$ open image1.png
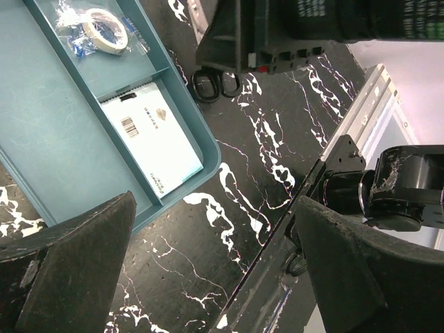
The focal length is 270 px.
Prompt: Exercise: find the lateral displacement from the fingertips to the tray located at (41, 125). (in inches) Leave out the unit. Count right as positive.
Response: -5.4

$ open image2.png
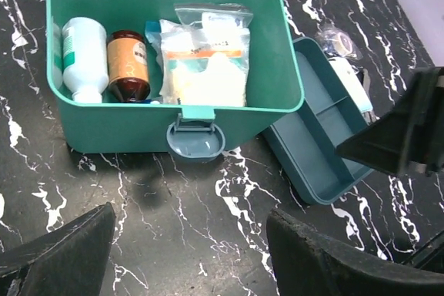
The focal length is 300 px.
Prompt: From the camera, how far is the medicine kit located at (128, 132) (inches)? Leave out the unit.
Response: 10.5

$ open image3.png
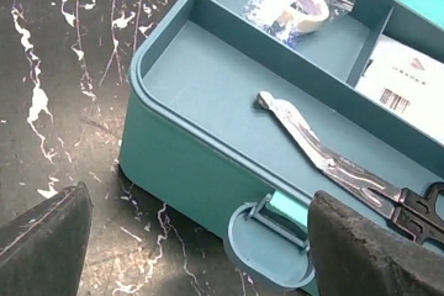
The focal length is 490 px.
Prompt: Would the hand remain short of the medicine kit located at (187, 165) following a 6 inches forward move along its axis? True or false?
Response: false

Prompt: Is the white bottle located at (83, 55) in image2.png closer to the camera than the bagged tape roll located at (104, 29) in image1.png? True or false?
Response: false

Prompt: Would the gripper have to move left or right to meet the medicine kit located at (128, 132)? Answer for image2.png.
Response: left

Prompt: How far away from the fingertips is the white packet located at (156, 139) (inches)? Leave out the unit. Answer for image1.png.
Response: 5.1

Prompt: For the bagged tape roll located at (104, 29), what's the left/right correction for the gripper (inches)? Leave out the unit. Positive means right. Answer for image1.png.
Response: -3.7

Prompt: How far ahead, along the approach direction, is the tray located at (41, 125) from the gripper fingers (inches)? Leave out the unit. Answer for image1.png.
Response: 3.2

